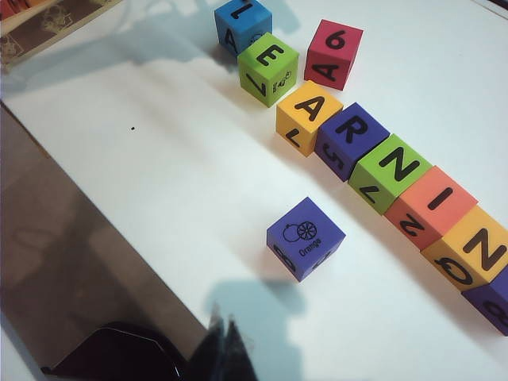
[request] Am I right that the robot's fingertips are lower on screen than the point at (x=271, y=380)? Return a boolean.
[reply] false
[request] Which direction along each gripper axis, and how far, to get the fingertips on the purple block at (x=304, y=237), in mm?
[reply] 46mm right, 124mm down, 191mm forward
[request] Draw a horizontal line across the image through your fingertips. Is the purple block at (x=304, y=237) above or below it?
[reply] above
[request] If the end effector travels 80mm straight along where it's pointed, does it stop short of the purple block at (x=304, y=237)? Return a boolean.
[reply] true
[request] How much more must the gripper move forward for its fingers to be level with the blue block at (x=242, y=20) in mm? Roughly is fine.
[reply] 411mm
